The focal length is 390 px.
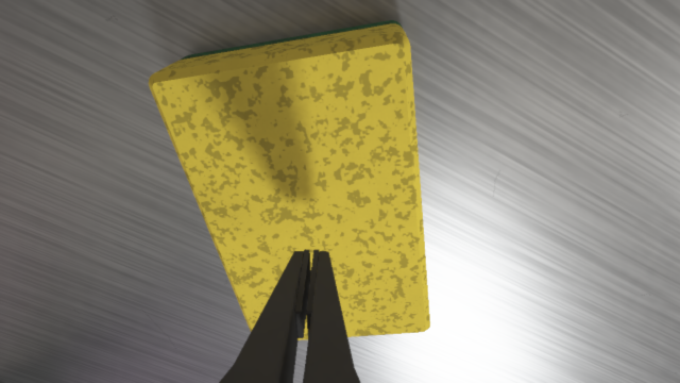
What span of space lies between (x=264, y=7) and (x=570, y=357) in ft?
0.634

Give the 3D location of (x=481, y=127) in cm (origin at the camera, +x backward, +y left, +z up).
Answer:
(-12.5, -4.6, 2.1)

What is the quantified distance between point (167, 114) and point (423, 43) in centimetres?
7.4

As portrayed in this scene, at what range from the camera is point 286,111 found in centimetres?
10.0

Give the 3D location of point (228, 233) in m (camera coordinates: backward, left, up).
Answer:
(-0.122, 0.035, -0.013)

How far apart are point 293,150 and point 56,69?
8.4 centimetres

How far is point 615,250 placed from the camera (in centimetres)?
14.7

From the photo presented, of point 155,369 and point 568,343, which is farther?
point 155,369

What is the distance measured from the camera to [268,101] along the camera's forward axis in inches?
3.91

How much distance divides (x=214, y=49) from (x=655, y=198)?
6.08 inches

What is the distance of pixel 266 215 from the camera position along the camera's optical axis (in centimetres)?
11.8

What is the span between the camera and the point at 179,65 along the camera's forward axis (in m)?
0.103

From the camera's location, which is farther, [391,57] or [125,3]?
[125,3]

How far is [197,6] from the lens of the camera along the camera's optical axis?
0.367ft

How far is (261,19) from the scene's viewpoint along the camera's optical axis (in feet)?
0.369

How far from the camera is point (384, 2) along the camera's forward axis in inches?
4.27

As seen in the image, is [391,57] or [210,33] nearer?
[391,57]
